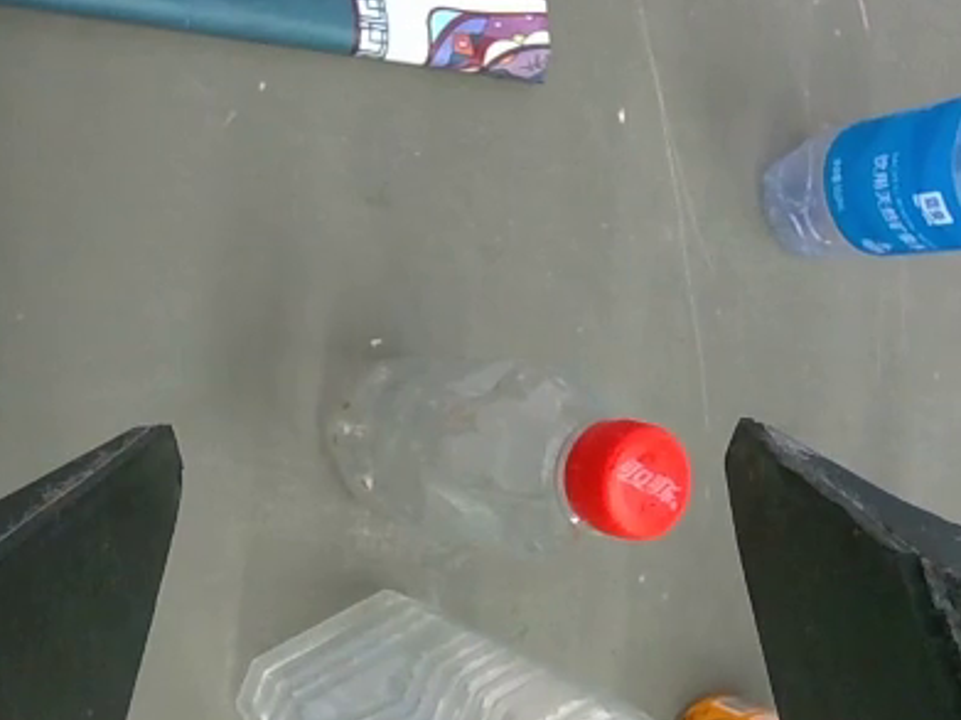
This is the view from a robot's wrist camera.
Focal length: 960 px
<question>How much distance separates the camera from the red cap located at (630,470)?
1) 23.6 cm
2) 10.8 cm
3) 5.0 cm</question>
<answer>1</answer>
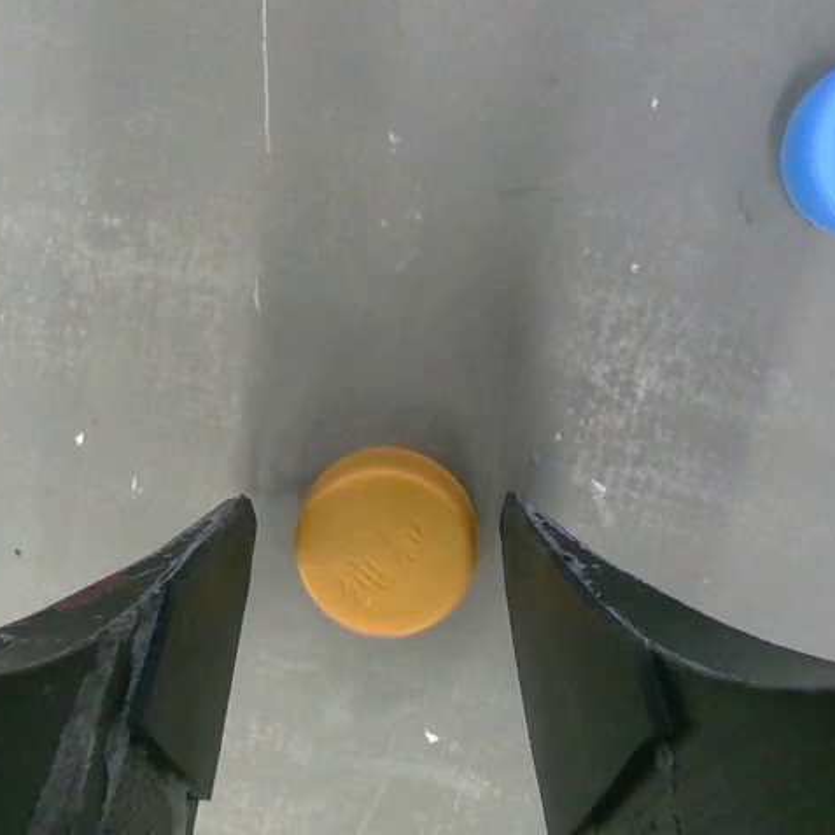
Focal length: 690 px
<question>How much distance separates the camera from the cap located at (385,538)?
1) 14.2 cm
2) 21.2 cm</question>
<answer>1</answer>
